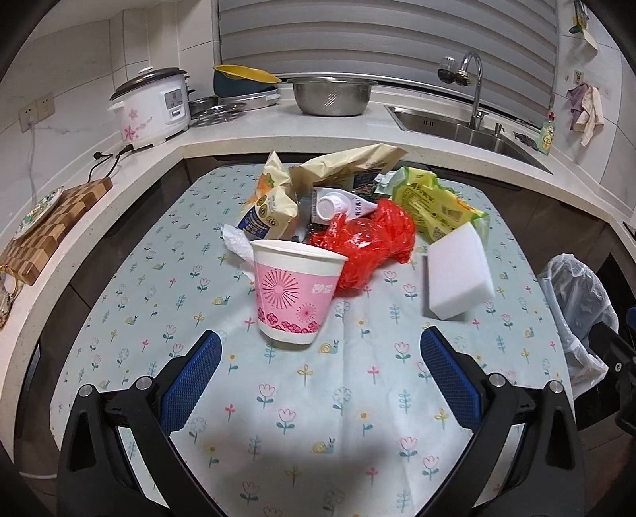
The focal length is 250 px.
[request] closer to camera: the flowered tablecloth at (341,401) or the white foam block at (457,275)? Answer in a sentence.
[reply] The flowered tablecloth is nearer the lens.
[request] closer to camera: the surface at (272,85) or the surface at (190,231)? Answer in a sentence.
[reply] The surface at (190,231) is nearer the lens.
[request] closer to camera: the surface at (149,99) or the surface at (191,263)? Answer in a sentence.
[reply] The surface at (191,263) is nearer the lens.
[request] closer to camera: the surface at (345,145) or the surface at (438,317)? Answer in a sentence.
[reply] The surface at (438,317) is nearer the lens.
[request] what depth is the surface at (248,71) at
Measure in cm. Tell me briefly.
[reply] About 78.4 centimetres.
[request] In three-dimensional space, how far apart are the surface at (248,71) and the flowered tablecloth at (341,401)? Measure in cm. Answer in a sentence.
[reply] That's roughly 114.0 centimetres.
